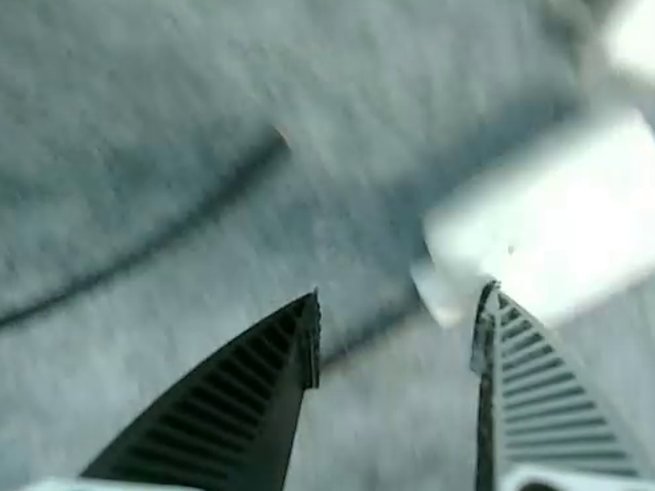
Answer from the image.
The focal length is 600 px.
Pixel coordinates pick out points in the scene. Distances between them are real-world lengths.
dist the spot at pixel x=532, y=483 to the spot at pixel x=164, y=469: 51 mm.
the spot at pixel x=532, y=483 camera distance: 87 mm.
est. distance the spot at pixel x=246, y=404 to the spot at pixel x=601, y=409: 58 mm.
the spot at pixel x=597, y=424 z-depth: 98 mm.
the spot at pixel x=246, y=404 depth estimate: 99 mm.
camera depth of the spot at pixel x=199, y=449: 88 mm.
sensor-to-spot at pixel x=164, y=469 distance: 84 mm.
